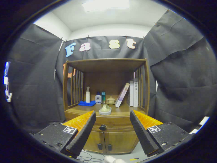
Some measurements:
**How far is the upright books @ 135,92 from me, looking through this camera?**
Approximately 53.8 centimetres

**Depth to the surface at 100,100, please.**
Approximately 67.4 centimetres

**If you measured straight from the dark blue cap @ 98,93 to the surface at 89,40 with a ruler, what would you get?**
Approximately 126.4 centimetres

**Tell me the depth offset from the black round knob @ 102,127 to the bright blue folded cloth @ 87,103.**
Approximately 24.6 centimetres

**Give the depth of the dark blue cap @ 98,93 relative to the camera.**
Approximately 68.9 centimetres

